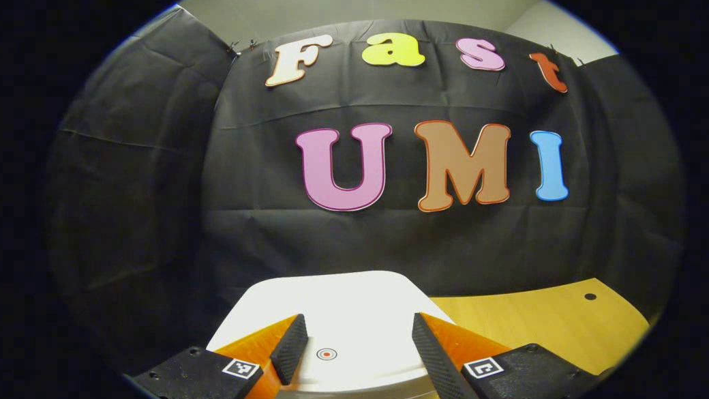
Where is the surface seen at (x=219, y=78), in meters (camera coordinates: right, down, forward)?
(-0.602, -0.620, 0.672)

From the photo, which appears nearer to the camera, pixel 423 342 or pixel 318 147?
pixel 423 342

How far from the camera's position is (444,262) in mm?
637

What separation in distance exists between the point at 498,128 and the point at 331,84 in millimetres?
584

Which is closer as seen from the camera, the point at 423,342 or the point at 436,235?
the point at 423,342

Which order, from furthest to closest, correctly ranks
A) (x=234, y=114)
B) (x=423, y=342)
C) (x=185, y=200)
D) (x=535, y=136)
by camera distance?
(x=234, y=114) > (x=185, y=200) > (x=535, y=136) > (x=423, y=342)

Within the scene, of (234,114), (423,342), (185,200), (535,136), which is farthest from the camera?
(234,114)

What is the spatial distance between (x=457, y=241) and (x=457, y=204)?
0.136 meters

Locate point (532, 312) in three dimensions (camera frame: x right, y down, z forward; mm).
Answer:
(522, 363, 382)

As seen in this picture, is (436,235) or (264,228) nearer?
(436,235)

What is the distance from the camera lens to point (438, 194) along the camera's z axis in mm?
613

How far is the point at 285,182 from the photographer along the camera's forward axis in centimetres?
71.9

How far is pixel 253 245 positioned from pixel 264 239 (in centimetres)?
5.9

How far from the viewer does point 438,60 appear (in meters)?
0.567

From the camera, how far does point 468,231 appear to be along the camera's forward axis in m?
0.610

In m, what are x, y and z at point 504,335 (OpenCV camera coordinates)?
(0.373, 0.377, 0.335)

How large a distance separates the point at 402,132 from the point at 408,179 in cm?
16.6

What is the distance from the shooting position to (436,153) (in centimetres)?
59.9

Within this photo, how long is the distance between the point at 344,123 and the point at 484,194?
513mm

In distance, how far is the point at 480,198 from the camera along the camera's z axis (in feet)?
1.934

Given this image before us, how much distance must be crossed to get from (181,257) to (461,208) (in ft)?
3.225

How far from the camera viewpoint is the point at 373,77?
0.627 m

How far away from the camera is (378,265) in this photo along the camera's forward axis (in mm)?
686
